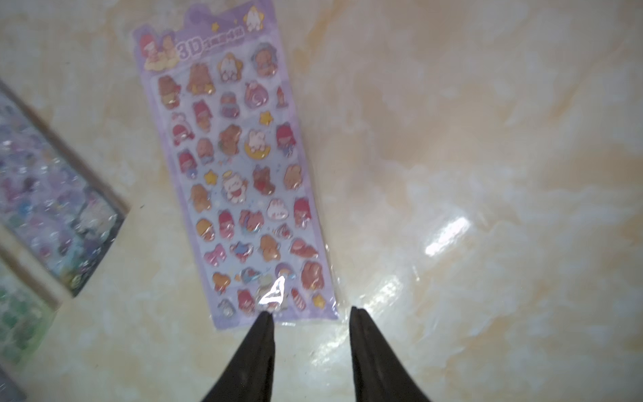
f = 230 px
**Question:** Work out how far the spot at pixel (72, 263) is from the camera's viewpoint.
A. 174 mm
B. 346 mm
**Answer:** A

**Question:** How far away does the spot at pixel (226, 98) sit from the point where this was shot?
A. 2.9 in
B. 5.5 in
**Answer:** B

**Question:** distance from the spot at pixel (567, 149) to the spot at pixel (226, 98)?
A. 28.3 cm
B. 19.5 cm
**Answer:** B

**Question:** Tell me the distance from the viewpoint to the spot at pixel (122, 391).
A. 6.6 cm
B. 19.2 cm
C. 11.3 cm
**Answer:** B

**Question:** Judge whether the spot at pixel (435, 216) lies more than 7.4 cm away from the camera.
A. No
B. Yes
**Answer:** B

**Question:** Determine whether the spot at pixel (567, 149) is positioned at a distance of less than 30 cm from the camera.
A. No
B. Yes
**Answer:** B

